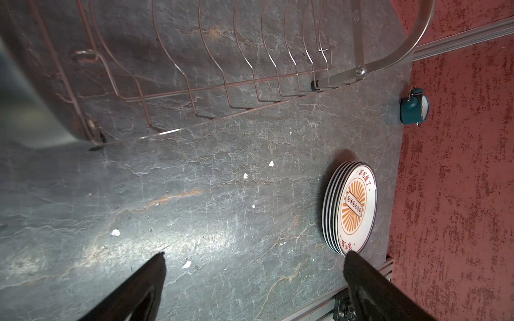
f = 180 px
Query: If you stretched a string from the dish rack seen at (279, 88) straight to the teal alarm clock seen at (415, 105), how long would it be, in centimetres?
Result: 54.7 centimetres
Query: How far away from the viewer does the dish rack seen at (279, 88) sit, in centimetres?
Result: 26.7 centimetres
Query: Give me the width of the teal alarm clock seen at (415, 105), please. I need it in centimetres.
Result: 9.6 centimetres
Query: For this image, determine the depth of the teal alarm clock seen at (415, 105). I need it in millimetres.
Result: 558 millimetres
